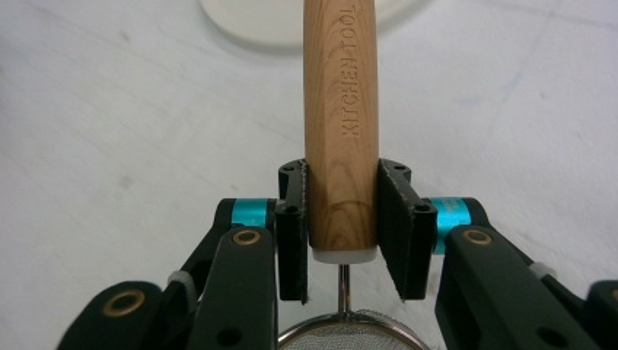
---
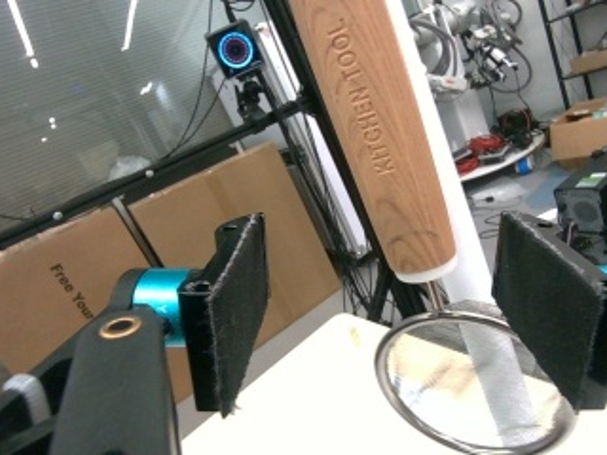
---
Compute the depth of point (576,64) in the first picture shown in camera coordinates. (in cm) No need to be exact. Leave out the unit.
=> 16
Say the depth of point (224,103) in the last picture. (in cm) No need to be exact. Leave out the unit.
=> 270
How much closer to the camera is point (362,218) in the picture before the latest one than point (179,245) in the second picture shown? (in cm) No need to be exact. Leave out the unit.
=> 185
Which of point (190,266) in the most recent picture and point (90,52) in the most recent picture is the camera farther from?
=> point (90,52) in the most recent picture
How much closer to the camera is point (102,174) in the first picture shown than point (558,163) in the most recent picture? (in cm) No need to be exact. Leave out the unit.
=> 213
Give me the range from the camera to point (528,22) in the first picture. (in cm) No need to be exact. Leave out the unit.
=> 18
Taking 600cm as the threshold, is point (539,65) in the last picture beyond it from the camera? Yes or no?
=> no
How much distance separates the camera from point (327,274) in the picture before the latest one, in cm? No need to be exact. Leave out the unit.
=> 16
